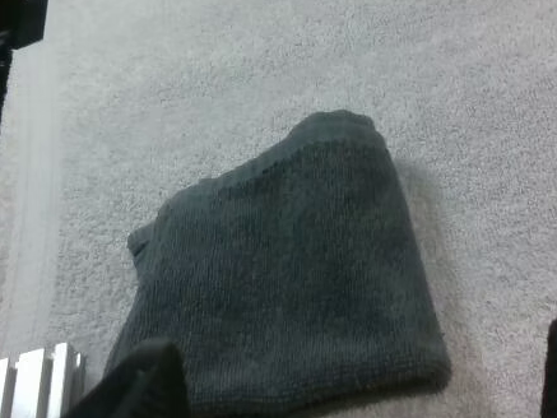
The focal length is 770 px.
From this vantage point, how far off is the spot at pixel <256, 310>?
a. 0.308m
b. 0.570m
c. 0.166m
a
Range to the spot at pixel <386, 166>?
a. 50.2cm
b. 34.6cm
b
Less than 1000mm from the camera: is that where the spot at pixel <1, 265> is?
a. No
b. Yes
b
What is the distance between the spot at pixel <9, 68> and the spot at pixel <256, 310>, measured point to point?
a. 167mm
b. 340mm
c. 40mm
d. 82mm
b
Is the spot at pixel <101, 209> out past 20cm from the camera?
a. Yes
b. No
a
